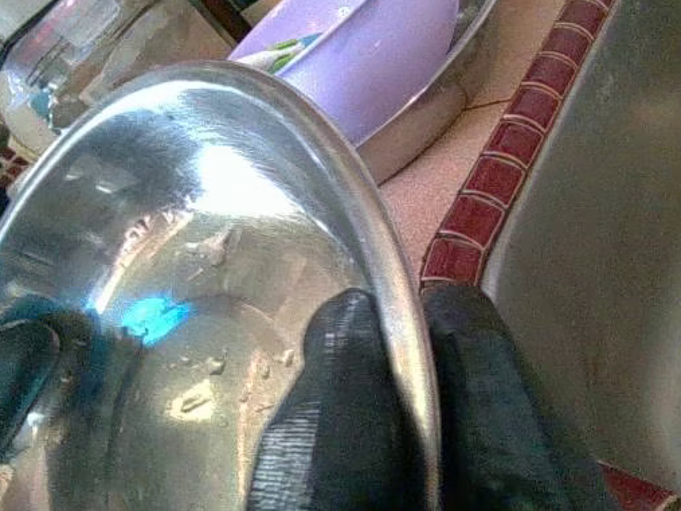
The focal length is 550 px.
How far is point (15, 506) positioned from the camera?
0.147 meters

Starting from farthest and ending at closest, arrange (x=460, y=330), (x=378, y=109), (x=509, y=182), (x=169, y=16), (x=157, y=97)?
(x=169, y=16)
(x=378, y=109)
(x=509, y=182)
(x=157, y=97)
(x=460, y=330)

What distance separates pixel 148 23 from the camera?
35.5 cm

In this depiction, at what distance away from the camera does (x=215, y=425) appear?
13.0 centimetres

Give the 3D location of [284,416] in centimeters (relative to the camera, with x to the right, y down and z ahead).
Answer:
(-0.7, 1.9, 6.4)

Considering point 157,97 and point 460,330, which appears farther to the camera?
point 157,97

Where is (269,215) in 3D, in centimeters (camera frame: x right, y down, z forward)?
(-1.7, -0.9, 13.1)

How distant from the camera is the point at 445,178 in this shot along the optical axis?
21.2 cm

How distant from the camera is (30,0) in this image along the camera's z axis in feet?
1.104

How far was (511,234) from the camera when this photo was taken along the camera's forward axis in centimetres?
19.2

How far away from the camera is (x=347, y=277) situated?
0.367 ft

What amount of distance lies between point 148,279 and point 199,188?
0.111 feet

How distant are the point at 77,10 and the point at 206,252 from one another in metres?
0.269

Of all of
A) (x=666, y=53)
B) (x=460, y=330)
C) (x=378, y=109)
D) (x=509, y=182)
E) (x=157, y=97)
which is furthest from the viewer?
(x=666, y=53)

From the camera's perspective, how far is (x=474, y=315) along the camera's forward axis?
0.076 metres

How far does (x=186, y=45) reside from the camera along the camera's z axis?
37.1cm

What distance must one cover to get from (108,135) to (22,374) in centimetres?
6.5

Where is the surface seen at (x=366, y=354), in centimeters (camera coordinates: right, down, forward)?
(0.3, 1.3, 6.8)

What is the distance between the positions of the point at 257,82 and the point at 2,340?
0.329 feet

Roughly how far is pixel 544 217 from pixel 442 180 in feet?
0.136

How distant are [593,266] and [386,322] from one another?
0.185 metres

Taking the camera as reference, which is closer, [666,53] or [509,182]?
[509,182]

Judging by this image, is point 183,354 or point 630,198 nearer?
point 183,354
